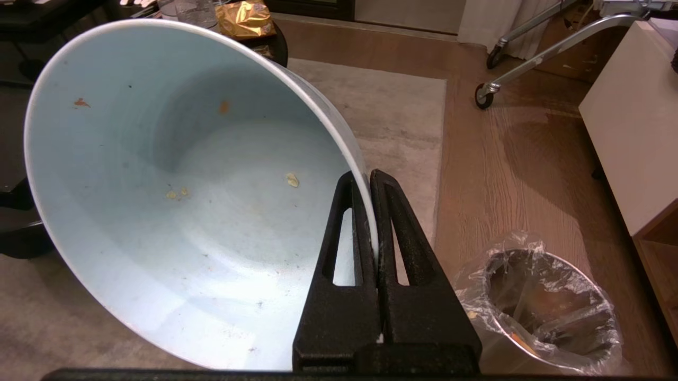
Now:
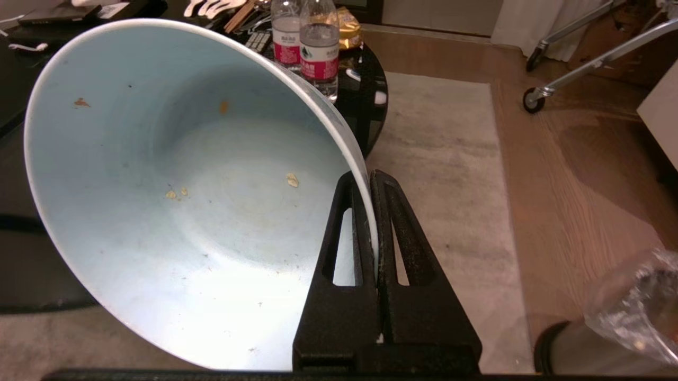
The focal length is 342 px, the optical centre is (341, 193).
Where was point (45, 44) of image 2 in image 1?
out of view
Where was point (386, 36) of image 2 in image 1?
[355, 32]
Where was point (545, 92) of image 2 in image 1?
[492, 87]
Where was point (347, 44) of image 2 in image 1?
[259, 32]
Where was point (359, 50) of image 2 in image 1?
[275, 38]
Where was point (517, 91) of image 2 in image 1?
[472, 87]
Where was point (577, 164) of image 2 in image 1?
[516, 159]
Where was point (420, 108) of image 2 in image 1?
[371, 101]
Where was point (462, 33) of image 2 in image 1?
[431, 30]
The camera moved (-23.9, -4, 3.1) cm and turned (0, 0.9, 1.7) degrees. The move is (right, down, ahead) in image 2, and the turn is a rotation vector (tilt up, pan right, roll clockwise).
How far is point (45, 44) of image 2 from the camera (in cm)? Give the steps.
Match in image 1: out of view, so can't triangulate
Estimated depth ~ 74.9 cm
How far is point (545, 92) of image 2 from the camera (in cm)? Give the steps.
Match in image 1: (492, 87)
Lens distortion: small
Without the rotation = (492, 87) rotated by (0, -0.9, -1.7) degrees = (482, 83)
Parallax in x = 482 - 545 = -63 px
Pixels from centre = 482 - 341 = 141 px
Depth = (focal length * move right - pixels from centre * move ahead) / parallax = (342 * (-23.9) - 141 * 3.1) / (-63) = (-8173.8 - 437.1) / (-63) = -8610.9 / (-63) = 136.7 cm
